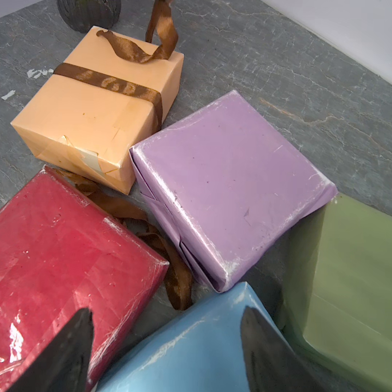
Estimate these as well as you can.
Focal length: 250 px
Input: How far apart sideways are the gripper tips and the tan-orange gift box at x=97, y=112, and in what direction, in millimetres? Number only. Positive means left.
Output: +75
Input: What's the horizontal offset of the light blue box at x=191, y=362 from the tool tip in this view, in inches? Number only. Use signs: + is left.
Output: -0.7
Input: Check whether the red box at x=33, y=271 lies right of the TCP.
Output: No
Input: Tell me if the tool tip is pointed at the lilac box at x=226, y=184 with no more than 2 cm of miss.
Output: No
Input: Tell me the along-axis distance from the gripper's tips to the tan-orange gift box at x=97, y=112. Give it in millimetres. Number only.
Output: 202
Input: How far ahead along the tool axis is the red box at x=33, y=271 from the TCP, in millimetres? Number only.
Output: 72
